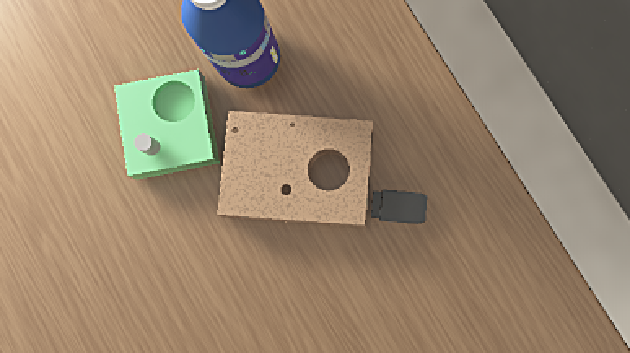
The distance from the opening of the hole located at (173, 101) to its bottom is 1.2 centimeters.
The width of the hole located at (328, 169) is 3.8 centimeters.
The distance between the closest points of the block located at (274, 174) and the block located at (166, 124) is 0.9 centimeters.
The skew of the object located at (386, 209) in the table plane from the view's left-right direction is 6°.
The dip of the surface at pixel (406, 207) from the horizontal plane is 0°.
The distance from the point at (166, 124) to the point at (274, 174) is 10.9 centimeters.
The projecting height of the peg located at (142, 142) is 2.7 centimeters.
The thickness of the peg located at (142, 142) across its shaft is 1.5 centimeters.
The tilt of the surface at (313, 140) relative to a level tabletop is 1°.
